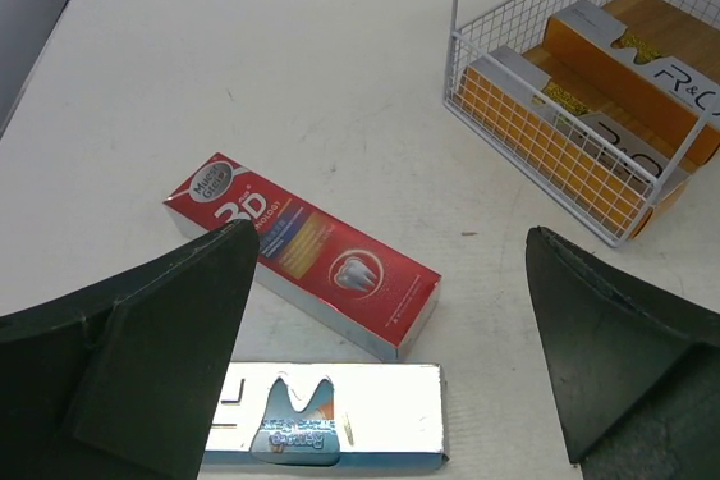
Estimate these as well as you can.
How close are the fingertips to the carton near <371, 293>, distance-wise in mm? Just the number.
171
